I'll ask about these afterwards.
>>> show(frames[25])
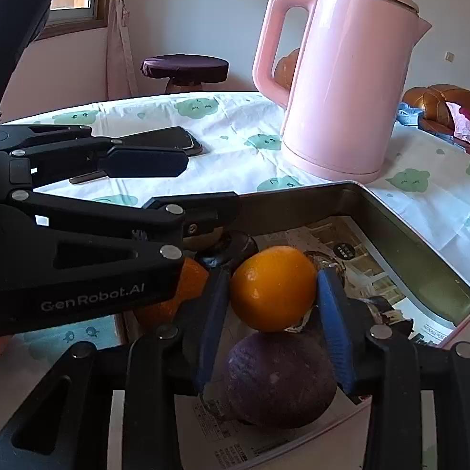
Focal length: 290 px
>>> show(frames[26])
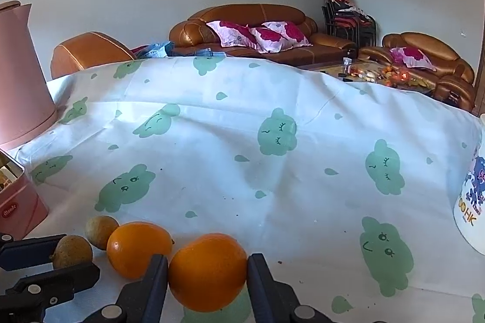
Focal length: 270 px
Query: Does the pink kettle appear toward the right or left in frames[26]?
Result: Left
